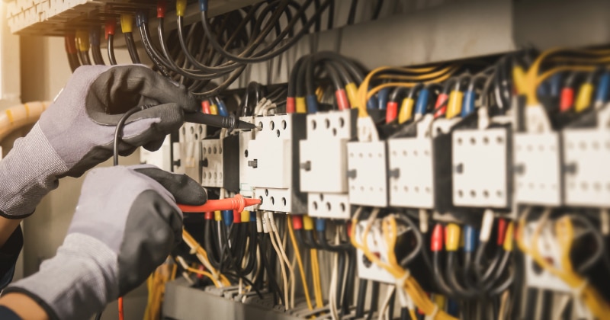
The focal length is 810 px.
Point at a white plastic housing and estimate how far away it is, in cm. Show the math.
Position in the image: (480, 168)
Endpoints: (480, 130), (480, 206)
Size in pixels = 206 - 130 = 76 px
Real size ~ 7.0 cm
Depth = focal length * real size / size in pixels = 810 * 7.0 / 76 = 74.6 cm
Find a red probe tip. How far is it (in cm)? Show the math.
Position in the image: (221, 205)
Endpoints: (180, 209), (260, 200)
Size in pixels = sqrt((260 - 180)**2 + (209 - 200)**2) = 81 px
Real size ~ 9.1 cm
Depth = focal length * real size / size in pixels = 810 * 9.1 / 81 = 91.0 cm
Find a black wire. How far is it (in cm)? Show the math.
Position in the image: (120, 131)
Endpoints: (113, 164), (134, 107)
Size in pixels = sqrt((134 - 113)**2 + (164 - 107)**2) = 61 px
Real size ~ 6.9 cm
Depth = focal length * real size / size in pixels = 810 * 6.9 / 61 = 91.6 cm
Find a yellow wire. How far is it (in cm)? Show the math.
Position in the image: (300, 264)
Endpoints: (288, 216), (311, 309)
Size in pixels = sqrt((311 - 288)**2 + (309 - 216)**2) = 96 px
Real size ~ 12.0 cm
Depth = focal length * real size / size in pixels = 810 * 12.0 / 96 = 101.2 cm
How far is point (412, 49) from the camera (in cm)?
85.7
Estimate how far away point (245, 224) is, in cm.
105.6
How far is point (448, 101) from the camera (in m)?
0.812
